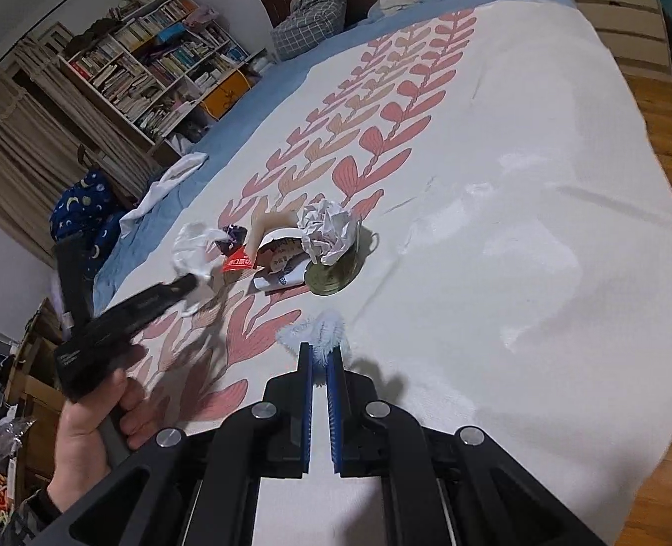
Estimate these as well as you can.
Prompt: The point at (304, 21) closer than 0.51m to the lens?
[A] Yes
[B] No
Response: [B] No

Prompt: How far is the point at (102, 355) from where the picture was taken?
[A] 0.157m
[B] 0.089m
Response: [A] 0.157m

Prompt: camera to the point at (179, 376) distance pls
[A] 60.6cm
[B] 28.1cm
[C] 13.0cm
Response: [B] 28.1cm

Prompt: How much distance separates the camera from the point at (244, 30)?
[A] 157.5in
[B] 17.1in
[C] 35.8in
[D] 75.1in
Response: [D] 75.1in

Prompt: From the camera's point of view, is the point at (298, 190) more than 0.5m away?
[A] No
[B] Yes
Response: [A] No

